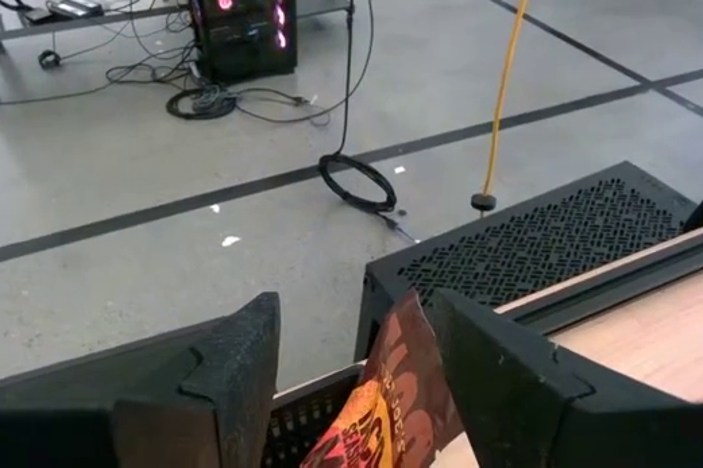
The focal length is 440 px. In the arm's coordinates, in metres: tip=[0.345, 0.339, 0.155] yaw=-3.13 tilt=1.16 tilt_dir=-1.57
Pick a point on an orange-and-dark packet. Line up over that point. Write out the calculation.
Orange-and-dark packet: pixel (396, 425)
Where the gripper would land: (330, 452)
Gap right in the image ≈ 0.019 m
Gap up in the image ≈ -0.005 m (measured parallel to the ground, though from here the point appears above the landing spot)
Image right, in the arm's axes = (cos(yaw), sin(yaw)) = (cos(-3.13), sin(-3.13)) = (-1.000, -0.012)
Image up, in the arm's axes = (-sin(yaw), cos(yaw)) = (0.012, -1.000)
Move = gap right × image right + gap up × image up = 0.019 × (-1.000, -0.012) + (-0.005) × (0.012, -1.000) = (-0.019, 0.005) m
Target = tip + move = (0.345, 0.339) + (-0.019, 0.005) = (0.326, 0.344) m
Length of the move = √((-0.019)² + 0.005²) = 0.01965 m
Already lined up (within 0.02 m)? 0.01965 < 0.02, so yes
